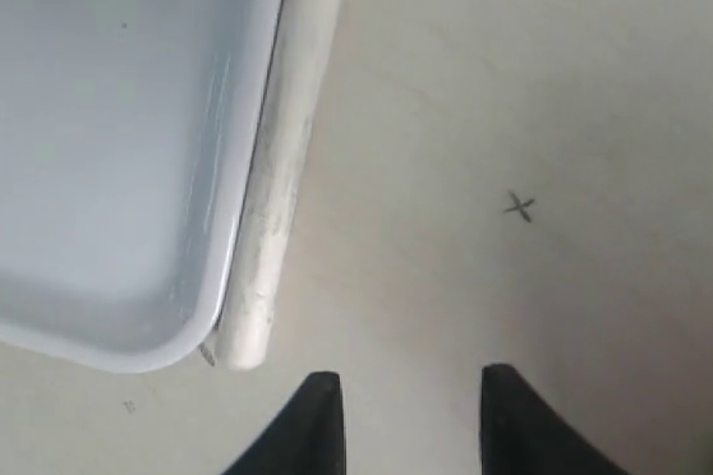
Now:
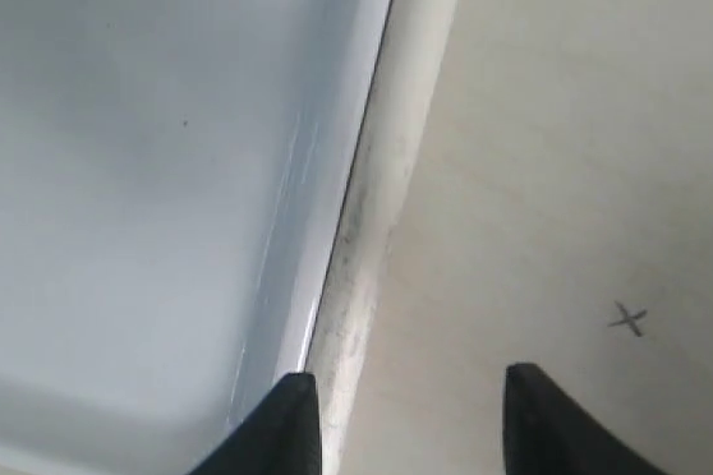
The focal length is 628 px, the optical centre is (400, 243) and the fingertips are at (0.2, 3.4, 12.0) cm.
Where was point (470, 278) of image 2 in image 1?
[380, 168]
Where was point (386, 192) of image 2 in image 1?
[302, 84]
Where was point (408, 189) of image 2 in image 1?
[322, 81]
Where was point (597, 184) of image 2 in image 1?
[492, 85]
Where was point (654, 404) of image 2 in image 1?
[543, 282]
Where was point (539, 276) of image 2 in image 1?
[442, 168]
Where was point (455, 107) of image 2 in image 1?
[364, 9]
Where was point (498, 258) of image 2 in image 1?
[406, 151]
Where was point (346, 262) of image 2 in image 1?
[268, 148]
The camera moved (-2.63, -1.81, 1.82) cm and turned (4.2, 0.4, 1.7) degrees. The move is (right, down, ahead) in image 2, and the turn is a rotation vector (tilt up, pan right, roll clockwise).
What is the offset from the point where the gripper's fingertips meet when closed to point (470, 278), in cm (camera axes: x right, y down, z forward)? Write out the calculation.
Match in image 1: (380, 168)
Lens distortion: small
Corrected for the turn = (380, 168) rotated by (-4.2, -0.4, -1.7) degrees = (374, 215)
Shift in x = 374 - 470 = -96 px
Pixels from centre = 374 - 400 = -26 px
Depth = (focal length · move right - pixels from centre · move ahead) / shift = (628 · (-2.63) - (-26) · 1.82) / (-96) = (-1651.64 - (-47.32)) / (-96) = -1604.32 / (-96) = 16.7 cm
Right of the camera = (x - centre x) · depth / focal length = (470 - 400) · 16.7 / 628 = 1.9 cm
Down from the camera = (y - centre y) · depth / focal length = (278 - 243) · 16.7 / 628 = 0.9 cm
From the fingertips = (right, down, depth) - fingertips = (1.9, 0.9, 16.7) - (0.2, 3.4, 12.0) = (1.7, -2.5, 4.7) cm
If I closed now, would that point be between the fingertips? no
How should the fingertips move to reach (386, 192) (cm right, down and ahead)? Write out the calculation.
Match in image 1: (302, 84)
Lens distortion: small
Corrected for the turn = (302, 84) rotated by (-4.2, -0.4, -1.7) degrees = (295, 135)
Shift in x = 295 - 386 = -91 px
Pixels from centre = 295 - 400 = -105 px
Depth = (focal length · move right - pixels from centre · move ahead) / shift = (628 · (-2.63) - (-105) · 1.82) / (-91) = (-1651.64 - (-191.1)) / (-91) = -1460.54 / (-91) = 16.0 cm
Right of the camera = (x - centre x) · depth / focal length = (386 - 400) · 16.0 / 628 = -0.4 cm
Down from the camera = (y - centre y) · depth / focal length = (192 - 243) · 16.0 / 628 = -1.3 cm
From the fingertips = (right, down, depth) - fingertips = (-0.4, -1.3, 16.0) - (0.2, 3.4, 12.0) = (-0.6, -4.7, 4.0) cm
If I closed now, would that point be between the fingertips? no
